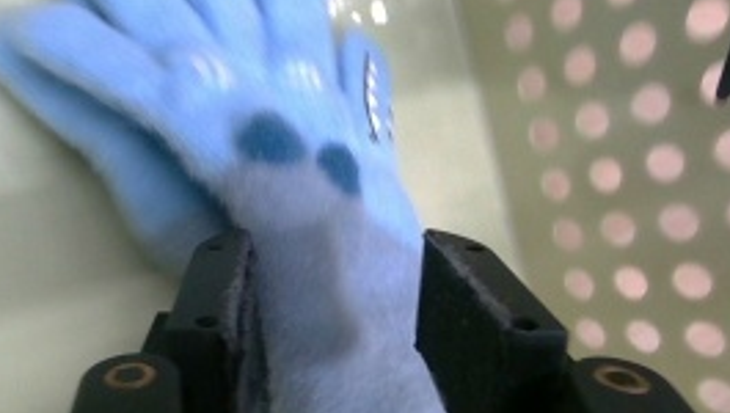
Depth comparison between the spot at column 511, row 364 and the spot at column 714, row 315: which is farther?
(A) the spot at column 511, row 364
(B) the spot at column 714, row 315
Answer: (B)
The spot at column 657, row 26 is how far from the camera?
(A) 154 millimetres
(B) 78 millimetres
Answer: (A)
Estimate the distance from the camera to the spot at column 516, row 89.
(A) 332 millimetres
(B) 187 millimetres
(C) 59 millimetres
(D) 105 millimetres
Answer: (B)
